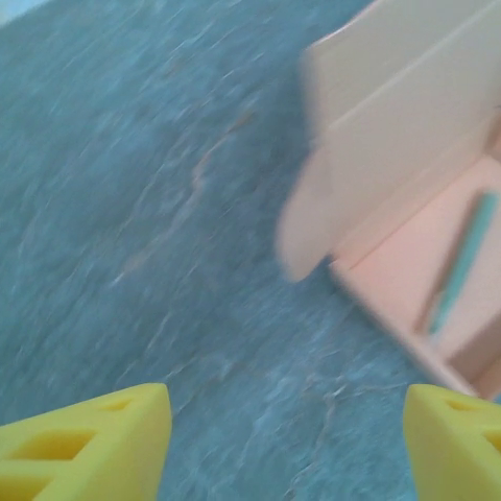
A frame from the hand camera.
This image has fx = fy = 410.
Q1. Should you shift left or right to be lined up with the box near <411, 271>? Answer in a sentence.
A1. The side of the gripper that the box near <411, 271> is on is the right.

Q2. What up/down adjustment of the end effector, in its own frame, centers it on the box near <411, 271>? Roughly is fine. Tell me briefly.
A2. The gripper should go 0.06 m down.

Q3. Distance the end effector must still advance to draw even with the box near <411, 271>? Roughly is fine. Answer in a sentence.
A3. Counting only the direction the gripper points, the box near <411, 271> is ahead of the jaw tips by 0.17 m.

